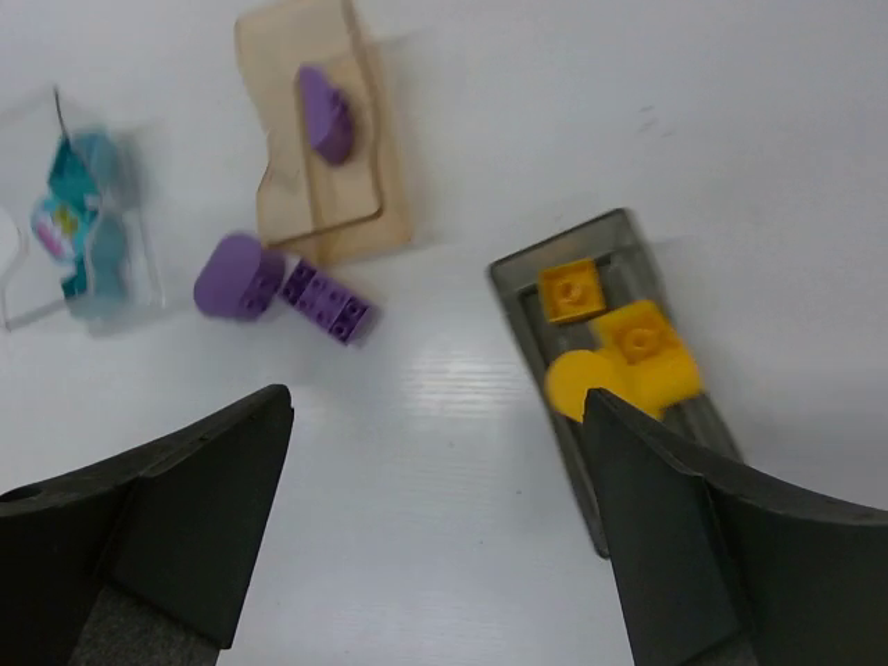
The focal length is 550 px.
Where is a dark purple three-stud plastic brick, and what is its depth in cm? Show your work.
Location: (236, 287)
Edge pixels: (218, 315), (261, 245)
Span in pixels = √((261 − 218)² + (315 − 245)²) = 82 px
True span ≈ 5.5 cm
Distance from the camera = focal length × true span / span in pixels = 550 × 5.5 / 82 = 36.9 cm
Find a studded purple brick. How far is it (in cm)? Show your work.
Location: (319, 297)
Edge pixels: (313, 320), (338, 283)
Span in pixels = √((338 − 313)² + (320 − 283)²) = 45 px
True span ≈ 2.9 cm
Distance from the camera = focal length × true span / span in pixels = 550 × 2.9 / 45 = 35.4 cm
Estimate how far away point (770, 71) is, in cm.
33.0
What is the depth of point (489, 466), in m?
0.342
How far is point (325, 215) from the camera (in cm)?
39.1
